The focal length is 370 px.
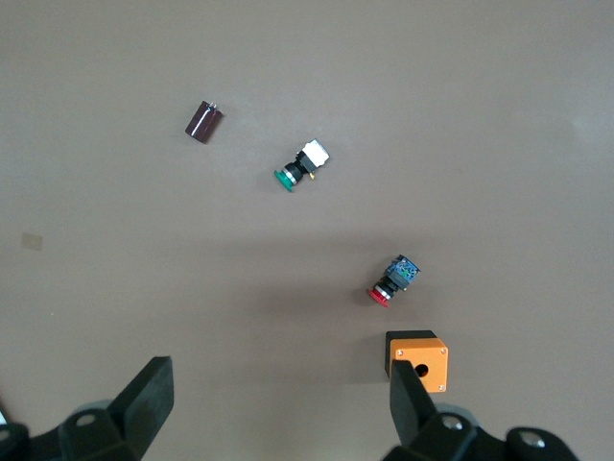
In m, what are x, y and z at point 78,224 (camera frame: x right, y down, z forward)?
(-0.349, -0.012, 0.555)

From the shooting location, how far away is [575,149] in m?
0.559

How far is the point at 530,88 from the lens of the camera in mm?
544

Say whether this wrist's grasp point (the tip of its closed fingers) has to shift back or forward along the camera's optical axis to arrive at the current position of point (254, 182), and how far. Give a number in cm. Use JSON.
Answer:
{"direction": "forward", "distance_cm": 39.0}

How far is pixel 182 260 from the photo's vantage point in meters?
0.569

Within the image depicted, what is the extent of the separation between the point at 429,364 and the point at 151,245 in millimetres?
454

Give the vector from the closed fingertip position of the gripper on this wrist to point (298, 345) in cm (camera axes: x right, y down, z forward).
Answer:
(-0.6, 12.2, 43.2)

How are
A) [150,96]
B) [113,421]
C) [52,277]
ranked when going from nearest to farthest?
[113,421], [150,96], [52,277]

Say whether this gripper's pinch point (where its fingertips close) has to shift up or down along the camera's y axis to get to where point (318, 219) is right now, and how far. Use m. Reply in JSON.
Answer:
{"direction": "up", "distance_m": 0.079}

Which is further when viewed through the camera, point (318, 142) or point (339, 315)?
point (339, 315)

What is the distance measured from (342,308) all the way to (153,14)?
508mm

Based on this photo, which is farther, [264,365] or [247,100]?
[264,365]

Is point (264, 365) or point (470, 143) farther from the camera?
point (264, 365)

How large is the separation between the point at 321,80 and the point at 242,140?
0.144m

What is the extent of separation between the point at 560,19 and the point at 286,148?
17.17 inches

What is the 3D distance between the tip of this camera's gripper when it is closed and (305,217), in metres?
0.409

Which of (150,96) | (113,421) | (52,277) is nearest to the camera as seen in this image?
(113,421)

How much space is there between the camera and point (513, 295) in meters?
0.593

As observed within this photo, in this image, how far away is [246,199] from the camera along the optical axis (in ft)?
1.828

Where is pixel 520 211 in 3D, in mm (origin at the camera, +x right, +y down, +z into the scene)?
(327, -31, 572)

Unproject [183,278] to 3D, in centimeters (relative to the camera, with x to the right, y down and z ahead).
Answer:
(-19.4, 7.1, 57.3)

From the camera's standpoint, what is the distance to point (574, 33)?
53.4 cm

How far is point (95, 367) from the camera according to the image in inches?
23.28

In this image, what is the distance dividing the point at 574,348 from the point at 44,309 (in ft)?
2.810

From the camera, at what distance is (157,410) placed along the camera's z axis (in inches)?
5.37

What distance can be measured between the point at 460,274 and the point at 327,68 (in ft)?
1.220

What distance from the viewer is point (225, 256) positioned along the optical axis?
0.570 meters
